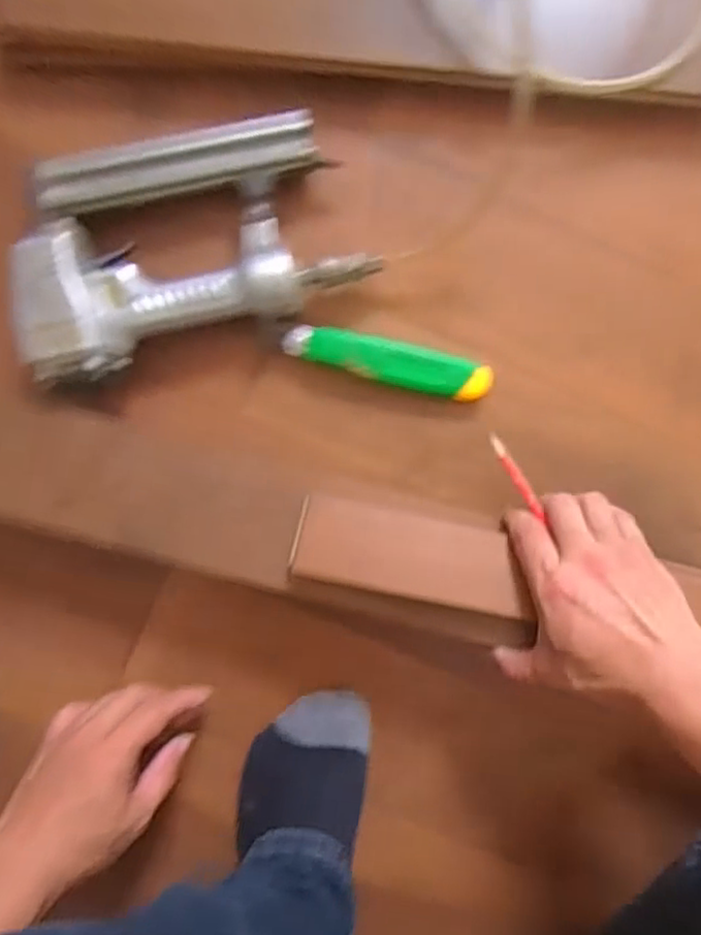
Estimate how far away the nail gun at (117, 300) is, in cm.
49.2
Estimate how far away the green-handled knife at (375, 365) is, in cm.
53.0
